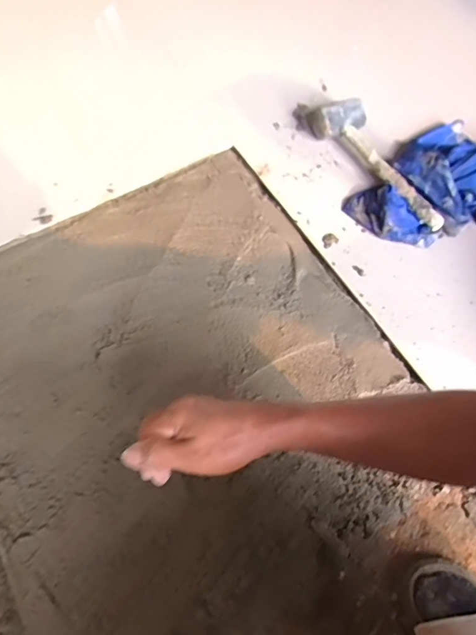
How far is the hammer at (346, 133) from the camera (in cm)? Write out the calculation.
Edge pixels: (299, 104), (445, 220)
True size parallel to the image plane: about 33.6 cm
Size in pixels = sqrt((445 - 299)^2 + (220 - 104)^2) = 186 px
Focal length: about 440 px
Distance from the camera = focal length * true size / size in pixels = 440 * 33.6 / 186 = 79.5 cm
